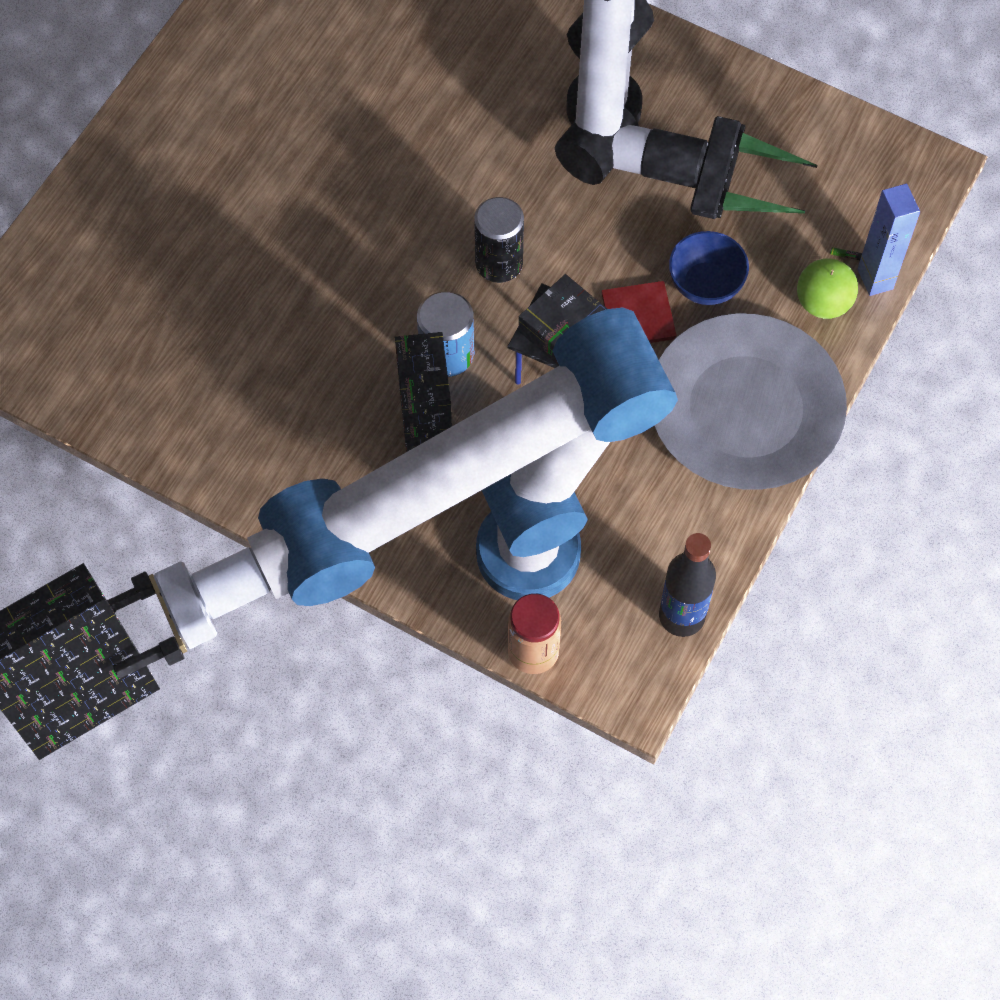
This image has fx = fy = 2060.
Between the box seen at (x=888, y=239) and the tile seen at (x=645, y=308), the distance is 0.34 metres.
In the real scene, the can seen at (x=453, y=326) and the jar seen at (x=534, y=633) are separated by 0.44 metres, point to point.
The spot at (x=928, y=993) lies at a distance from the spot at (x=585, y=161) of about 1.36 metres.
The can seen at (x=453, y=326) appears at a camera distance of 2.69 metres.
The jar seen at (x=534, y=633) is at a depth of 2.49 metres.
The box seen at (x=888, y=239) has a depth from the camera of 2.70 metres.
